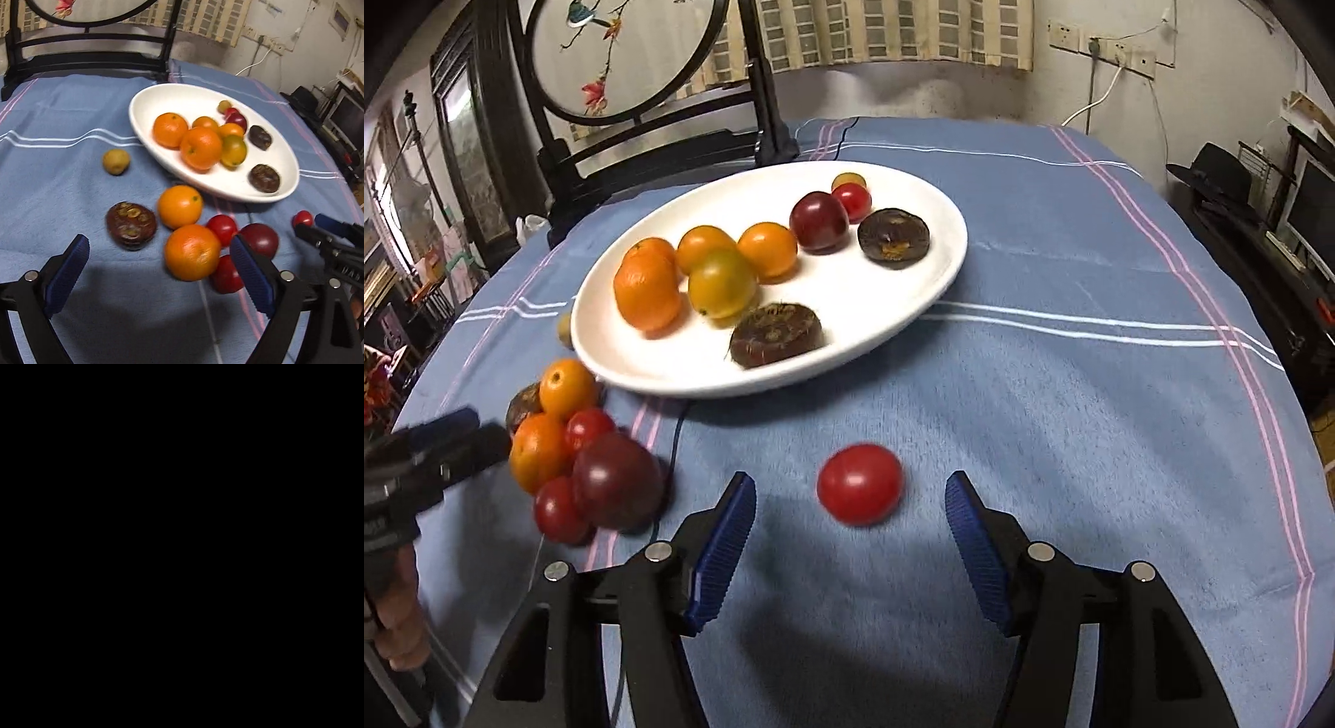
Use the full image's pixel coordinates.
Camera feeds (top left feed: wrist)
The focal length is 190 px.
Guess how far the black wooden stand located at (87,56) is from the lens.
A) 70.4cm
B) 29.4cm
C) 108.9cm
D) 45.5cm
B
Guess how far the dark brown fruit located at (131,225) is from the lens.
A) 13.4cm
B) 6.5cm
A
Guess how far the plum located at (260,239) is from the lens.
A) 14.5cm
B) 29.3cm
A
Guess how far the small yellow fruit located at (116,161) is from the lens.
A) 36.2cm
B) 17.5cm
B
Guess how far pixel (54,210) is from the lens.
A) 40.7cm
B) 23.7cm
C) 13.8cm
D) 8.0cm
C
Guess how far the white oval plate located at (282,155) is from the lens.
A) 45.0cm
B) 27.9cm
B
